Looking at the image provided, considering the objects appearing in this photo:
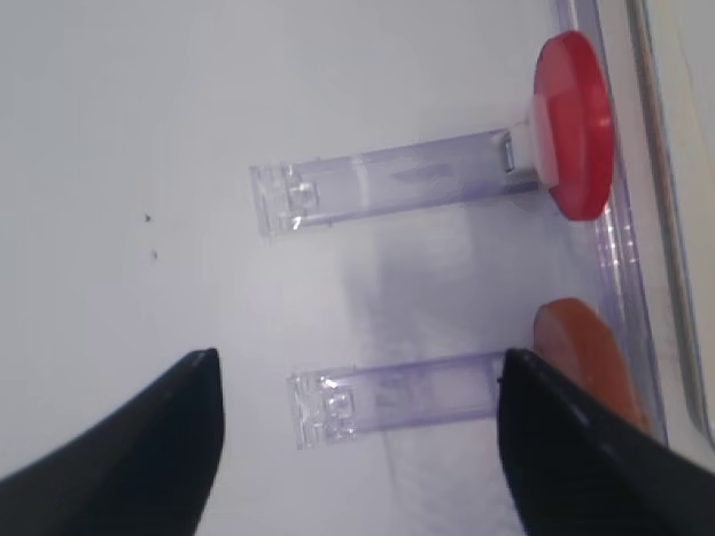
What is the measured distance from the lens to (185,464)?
0.101 metres

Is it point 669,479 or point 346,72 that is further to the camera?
point 346,72

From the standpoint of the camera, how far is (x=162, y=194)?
30.8 cm

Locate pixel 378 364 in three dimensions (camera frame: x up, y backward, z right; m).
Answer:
(-0.052, -0.305, 0.011)

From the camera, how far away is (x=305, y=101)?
0.978 feet

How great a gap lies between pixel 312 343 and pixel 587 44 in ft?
0.636

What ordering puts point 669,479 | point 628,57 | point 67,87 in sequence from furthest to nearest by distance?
point 67,87
point 628,57
point 669,479

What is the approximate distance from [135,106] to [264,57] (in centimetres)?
7.5

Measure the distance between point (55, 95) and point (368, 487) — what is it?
27.4 centimetres

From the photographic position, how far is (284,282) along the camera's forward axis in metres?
0.306

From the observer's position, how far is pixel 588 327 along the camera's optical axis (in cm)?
21.7

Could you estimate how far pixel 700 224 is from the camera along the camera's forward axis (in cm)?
28.7

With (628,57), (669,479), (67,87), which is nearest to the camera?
(669,479)

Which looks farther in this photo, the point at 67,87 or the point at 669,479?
the point at 67,87

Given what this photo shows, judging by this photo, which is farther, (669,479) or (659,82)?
(659,82)

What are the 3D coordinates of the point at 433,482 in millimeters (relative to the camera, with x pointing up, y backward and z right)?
(-114, -307, 40)

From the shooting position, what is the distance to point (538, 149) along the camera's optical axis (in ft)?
0.815

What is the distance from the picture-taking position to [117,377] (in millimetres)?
317

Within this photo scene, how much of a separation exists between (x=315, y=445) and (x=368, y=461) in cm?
3.0

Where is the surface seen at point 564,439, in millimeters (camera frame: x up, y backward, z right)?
(-27, -91, 33)

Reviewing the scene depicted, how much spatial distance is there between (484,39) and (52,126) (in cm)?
23.9

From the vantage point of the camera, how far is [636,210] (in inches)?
11.39

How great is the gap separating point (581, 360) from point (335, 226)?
0.143 meters
